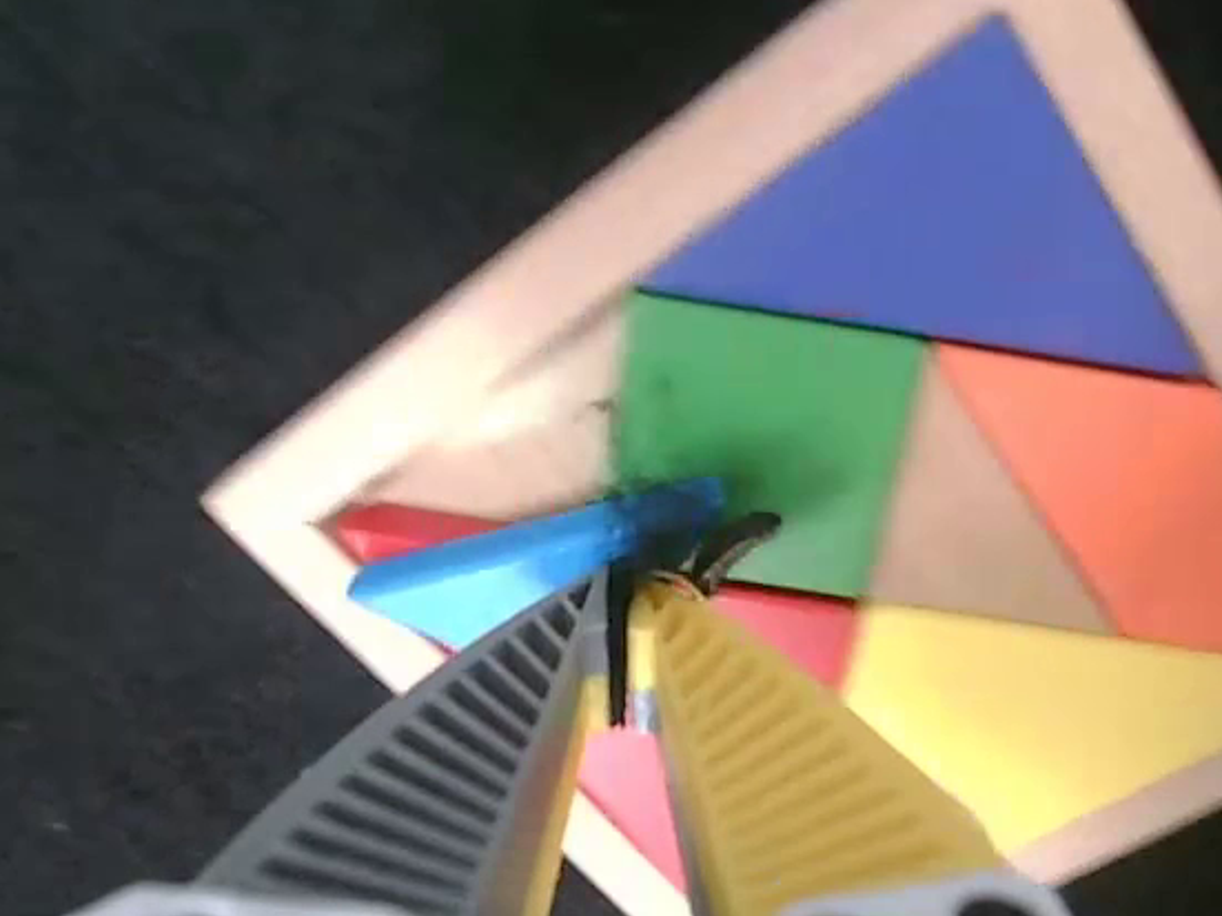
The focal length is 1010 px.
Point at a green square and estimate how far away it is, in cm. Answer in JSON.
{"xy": [770, 449], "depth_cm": 12.0}
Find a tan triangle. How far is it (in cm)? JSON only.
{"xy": [981, 537], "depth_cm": 12.5}
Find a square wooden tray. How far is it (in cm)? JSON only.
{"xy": [426, 398], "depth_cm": 12.0}
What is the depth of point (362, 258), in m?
0.12
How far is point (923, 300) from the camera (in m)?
0.11
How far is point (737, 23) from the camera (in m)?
0.11
